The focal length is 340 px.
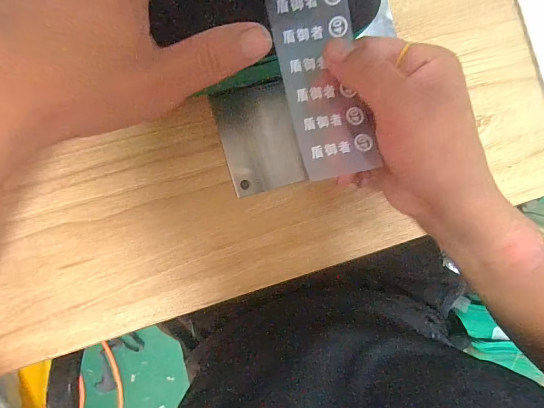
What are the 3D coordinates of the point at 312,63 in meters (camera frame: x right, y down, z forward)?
(0.023, -0.077, 0.197)

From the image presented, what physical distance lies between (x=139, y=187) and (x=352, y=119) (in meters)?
0.154

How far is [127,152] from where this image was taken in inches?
9.88

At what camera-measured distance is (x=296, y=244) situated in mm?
255

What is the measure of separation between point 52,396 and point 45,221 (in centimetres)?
18.4

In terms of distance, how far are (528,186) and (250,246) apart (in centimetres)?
22.6

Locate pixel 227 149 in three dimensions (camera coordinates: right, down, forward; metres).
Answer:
(-0.031, -0.038, 0.252)

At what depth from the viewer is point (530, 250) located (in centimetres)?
19.6

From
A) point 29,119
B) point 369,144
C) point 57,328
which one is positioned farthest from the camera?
point 57,328

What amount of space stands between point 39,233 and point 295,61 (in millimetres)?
204

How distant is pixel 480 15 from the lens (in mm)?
264

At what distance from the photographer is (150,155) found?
25.2 cm

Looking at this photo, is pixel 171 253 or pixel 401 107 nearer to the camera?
pixel 401 107

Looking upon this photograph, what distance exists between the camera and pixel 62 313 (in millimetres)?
244

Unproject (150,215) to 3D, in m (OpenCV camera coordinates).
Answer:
(-0.086, 0.009, 0.249)

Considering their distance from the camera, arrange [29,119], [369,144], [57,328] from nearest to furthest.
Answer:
[29,119] < [369,144] < [57,328]

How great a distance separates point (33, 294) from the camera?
24.3cm

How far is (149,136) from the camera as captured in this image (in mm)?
251

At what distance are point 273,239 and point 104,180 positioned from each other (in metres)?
0.125

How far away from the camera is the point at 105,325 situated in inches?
9.59

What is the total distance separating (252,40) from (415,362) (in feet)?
0.900

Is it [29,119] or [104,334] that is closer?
[29,119]

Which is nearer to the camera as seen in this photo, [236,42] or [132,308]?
[236,42]
